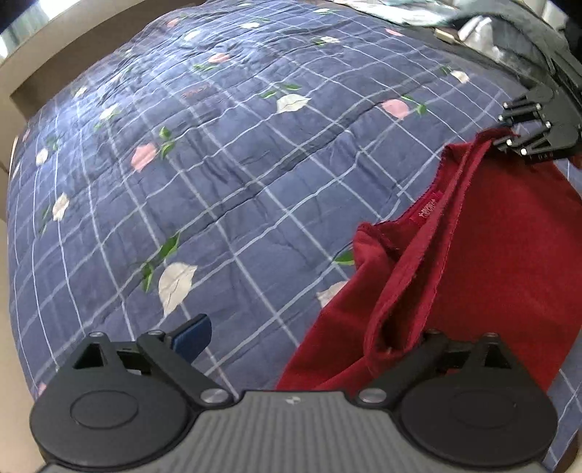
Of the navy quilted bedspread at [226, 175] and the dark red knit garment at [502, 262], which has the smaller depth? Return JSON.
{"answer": "dark red knit garment"}
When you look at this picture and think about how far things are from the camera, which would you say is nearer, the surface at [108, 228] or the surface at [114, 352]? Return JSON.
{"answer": "surface at [114, 352]"}
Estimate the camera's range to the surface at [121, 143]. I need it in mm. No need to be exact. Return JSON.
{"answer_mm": 346}
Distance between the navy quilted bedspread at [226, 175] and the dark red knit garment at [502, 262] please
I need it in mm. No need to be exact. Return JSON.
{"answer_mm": 310}
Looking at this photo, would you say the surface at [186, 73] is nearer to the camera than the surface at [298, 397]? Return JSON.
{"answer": false}
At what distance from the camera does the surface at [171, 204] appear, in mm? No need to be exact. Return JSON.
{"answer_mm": 283}
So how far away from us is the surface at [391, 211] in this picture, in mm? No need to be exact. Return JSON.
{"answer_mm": 266}
